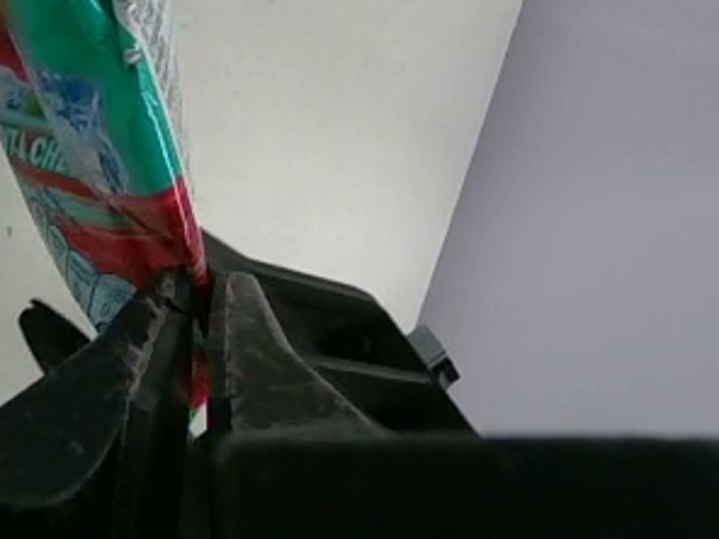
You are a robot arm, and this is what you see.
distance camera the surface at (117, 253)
15.9 cm
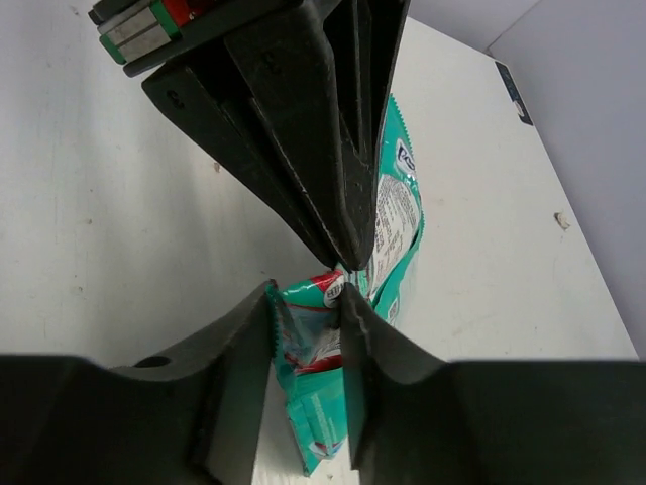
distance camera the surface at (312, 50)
7.8 cm
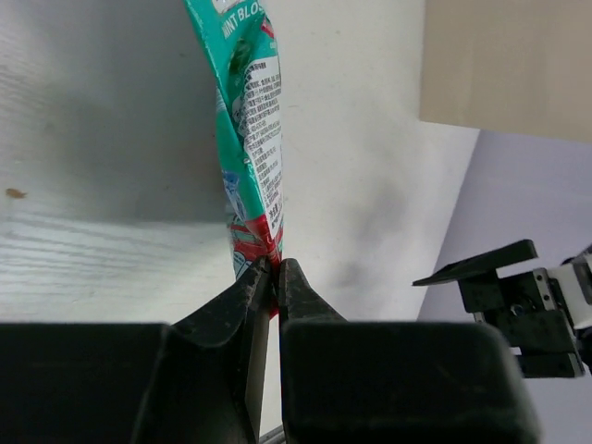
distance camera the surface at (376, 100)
37.3 cm
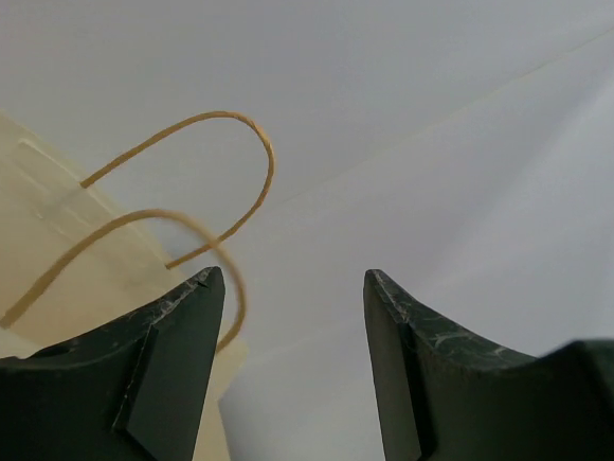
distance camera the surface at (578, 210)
62.0 cm
